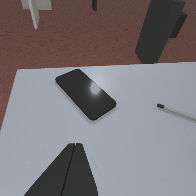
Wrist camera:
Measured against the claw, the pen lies right.
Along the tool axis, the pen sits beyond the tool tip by 0.160 metres.
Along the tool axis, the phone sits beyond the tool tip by 0.181 metres.
